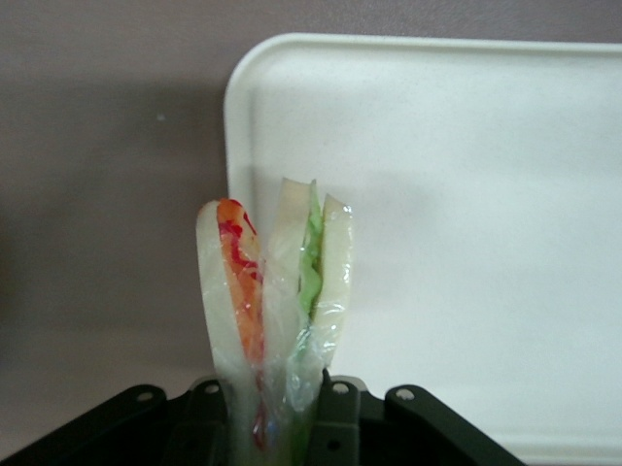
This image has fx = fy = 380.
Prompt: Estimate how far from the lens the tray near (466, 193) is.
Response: 19.9 cm.

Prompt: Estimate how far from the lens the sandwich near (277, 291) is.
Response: 12.5 cm.

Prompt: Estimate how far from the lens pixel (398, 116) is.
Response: 18.4 cm.

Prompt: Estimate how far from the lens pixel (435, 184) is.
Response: 19.7 cm.

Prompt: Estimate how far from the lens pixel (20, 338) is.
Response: 24.0 cm.

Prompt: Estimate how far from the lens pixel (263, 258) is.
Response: 13.6 cm.

